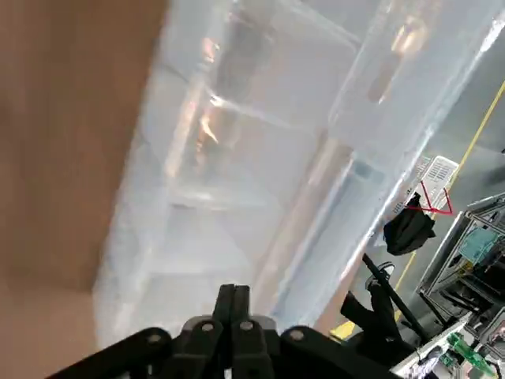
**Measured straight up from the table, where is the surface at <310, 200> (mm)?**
93

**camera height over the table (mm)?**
236

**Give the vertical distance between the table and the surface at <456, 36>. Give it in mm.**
98

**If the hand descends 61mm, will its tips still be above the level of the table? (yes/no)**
Yes.

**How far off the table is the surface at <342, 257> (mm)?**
122

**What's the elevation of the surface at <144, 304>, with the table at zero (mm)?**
84

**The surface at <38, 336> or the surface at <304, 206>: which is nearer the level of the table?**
surface at <38, 336>

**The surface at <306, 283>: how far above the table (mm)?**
107

